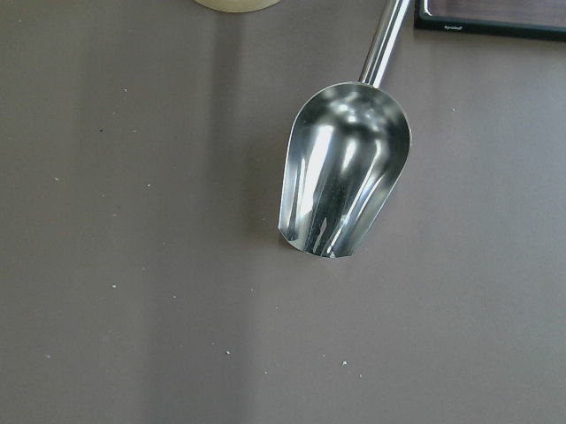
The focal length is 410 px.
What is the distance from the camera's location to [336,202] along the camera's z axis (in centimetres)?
35.1

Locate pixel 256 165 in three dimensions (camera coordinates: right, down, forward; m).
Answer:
(-0.025, -0.041, 0.372)

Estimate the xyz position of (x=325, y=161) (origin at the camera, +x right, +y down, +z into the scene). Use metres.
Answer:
(0.035, -0.042, 0.350)

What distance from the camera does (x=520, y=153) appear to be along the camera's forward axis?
36.8 centimetres

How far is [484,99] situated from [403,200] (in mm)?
119

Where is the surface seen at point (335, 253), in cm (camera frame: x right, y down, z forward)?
(4.5, 3.8, 35.4)

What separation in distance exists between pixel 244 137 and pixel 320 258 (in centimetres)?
13.0

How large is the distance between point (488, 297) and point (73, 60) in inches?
17.16

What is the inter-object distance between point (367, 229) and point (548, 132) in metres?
0.19

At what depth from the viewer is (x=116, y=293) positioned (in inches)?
14.44

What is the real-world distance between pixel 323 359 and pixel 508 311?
0.17m

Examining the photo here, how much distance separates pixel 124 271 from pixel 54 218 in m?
0.08

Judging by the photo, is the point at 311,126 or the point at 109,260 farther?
the point at 109,260

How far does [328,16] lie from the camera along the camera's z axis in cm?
38.0

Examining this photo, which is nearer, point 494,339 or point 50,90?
point 494,339

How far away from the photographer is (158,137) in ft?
1.23

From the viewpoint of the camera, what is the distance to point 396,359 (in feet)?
1.18

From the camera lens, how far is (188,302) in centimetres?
36.5

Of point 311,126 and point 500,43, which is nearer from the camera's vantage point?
point 311,126

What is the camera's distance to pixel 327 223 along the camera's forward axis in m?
0.35

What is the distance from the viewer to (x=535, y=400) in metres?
0.35
